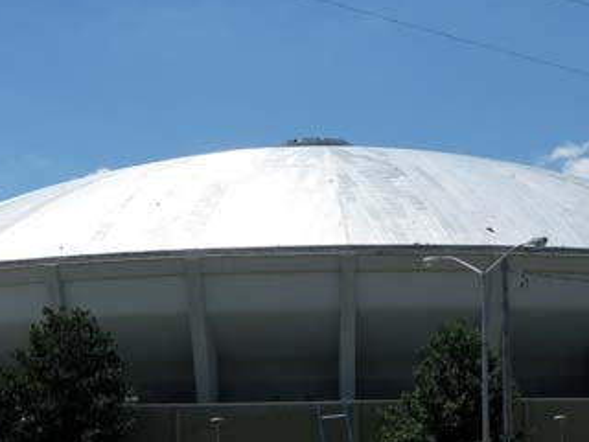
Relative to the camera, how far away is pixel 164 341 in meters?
61.2

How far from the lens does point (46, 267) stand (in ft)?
193

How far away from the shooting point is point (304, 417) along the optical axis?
55235 millimetres

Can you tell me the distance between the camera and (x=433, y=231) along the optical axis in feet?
194

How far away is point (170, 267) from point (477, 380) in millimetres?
13259

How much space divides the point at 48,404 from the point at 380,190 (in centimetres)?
1850

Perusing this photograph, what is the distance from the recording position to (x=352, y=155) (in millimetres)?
70721

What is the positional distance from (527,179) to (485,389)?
106ft

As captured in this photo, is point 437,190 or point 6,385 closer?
point 6,385

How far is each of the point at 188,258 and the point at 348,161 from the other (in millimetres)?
14808

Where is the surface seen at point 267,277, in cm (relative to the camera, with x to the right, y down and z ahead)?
(-106, 224, 5740)

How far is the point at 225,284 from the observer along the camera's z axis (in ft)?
189

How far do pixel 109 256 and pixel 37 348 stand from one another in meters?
5.29

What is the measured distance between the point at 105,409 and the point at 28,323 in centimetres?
853

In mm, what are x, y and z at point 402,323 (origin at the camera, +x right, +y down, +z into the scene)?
(4448, 4226, 59640)

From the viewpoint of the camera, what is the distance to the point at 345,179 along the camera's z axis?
65110 millimetres

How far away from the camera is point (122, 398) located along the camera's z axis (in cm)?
5510

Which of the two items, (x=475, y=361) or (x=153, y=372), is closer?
(x=475, y=361)

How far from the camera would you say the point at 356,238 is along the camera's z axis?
57.7 metres

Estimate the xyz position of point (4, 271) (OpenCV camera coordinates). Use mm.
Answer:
(-11978, 2095, 59586)

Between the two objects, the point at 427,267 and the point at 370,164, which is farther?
the point at 370,164
